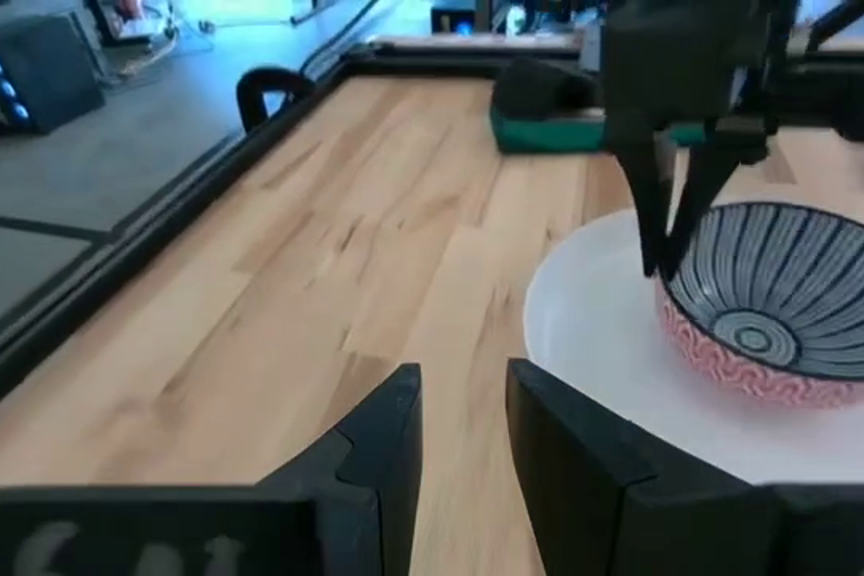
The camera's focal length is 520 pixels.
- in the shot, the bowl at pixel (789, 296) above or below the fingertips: Above
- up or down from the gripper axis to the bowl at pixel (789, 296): Down
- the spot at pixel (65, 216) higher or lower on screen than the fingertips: Higher
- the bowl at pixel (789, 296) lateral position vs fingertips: Right by 8 in
